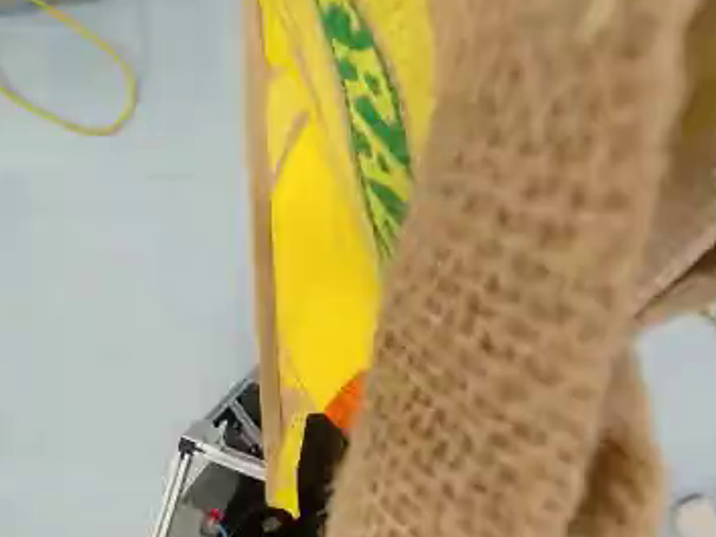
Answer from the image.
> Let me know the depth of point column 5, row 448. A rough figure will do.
Its depth is about 4 feet.
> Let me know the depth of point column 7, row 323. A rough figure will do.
Maybe 4 feet.
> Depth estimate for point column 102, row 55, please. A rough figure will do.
4 feet, roughly.
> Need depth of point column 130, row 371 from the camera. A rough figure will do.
Roughly 4 feet from the viewpoint.
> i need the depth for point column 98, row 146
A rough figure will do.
Maybe 4 feet.
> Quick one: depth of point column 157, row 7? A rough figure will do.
4 feet.
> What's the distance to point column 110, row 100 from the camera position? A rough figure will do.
It's roughly 4 feet from the lens.
